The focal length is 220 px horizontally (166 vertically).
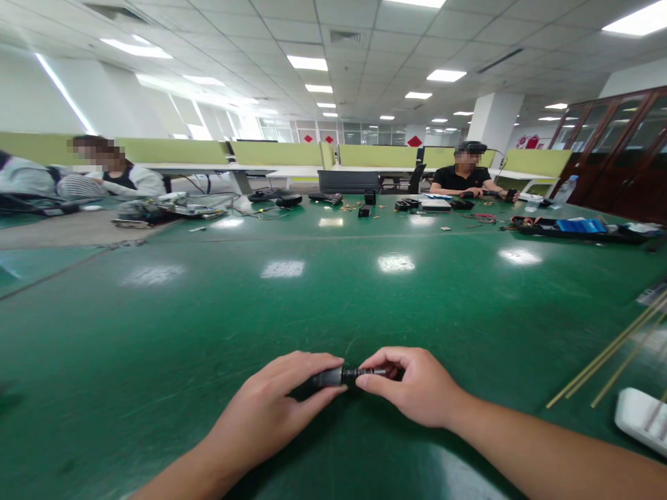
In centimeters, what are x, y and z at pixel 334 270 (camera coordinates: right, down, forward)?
(0.9, 7.1, 57.5)

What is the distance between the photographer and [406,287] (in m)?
0.472

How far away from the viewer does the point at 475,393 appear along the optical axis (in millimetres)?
244

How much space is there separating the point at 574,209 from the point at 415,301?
143.4 cm

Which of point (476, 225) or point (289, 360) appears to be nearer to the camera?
point (289, 360)

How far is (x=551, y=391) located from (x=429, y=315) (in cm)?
20.7

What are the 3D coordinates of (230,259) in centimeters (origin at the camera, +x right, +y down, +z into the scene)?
(-27.6, 3.7, 70.2)

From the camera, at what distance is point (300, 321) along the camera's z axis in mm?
418

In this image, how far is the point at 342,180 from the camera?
1.656 meters

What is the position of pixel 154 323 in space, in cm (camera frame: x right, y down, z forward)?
(-29.9, 17.2, 46.8)

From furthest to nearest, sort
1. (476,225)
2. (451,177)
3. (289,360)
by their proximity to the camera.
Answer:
(451,177) > (476,225) > (289,360)

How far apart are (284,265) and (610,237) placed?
116.0 centimetres

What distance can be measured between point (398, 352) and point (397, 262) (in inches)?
14.09

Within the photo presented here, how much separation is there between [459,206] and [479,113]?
5.885 metres

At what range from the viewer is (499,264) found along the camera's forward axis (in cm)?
51.6

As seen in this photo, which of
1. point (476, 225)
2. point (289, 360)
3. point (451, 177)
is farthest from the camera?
point (451, 177)

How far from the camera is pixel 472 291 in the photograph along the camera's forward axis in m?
0.426

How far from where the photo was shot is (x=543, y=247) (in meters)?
0.578

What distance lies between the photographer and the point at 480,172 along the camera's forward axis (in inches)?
55.11

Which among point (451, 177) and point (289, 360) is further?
point (451, 177)

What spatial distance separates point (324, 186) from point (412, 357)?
165.9 centimetres

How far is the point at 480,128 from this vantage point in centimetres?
466.6
